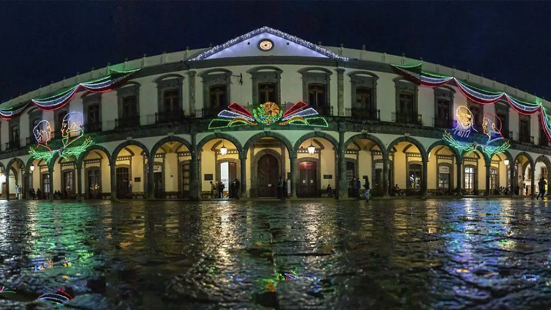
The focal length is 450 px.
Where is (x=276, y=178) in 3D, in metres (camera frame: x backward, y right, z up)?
(-27.95, 0.07, -1.50)

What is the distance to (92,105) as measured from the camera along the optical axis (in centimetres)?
3061

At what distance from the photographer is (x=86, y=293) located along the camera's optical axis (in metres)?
2.93

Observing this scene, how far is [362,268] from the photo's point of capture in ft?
12.0

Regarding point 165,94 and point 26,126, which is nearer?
point 165,94

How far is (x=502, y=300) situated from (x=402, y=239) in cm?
305

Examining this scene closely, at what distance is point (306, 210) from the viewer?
13539mm

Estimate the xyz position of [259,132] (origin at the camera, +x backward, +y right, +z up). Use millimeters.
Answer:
(-25953, -950, 1285)

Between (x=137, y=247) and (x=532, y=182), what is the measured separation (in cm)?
3726

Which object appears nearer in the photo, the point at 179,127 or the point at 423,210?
the point at 423,210

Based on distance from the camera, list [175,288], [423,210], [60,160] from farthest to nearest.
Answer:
[60,160] > [423,210] > [175,288]

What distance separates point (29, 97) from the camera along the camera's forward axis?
3572 cm

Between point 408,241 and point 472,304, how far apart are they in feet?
9.41

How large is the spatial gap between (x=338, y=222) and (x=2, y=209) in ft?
47.2

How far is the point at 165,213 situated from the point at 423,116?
21165 millimetres

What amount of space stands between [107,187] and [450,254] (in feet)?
99.5

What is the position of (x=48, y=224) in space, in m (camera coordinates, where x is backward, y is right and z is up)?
(-8.72, -4.44, -1.36)

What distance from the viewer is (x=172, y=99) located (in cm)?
2764

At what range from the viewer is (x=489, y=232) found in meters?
6.34

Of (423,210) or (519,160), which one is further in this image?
(519,160)

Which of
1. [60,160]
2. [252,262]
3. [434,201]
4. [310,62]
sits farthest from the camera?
[60,160]

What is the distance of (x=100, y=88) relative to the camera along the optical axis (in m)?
28.3

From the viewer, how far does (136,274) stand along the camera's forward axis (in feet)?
11.6
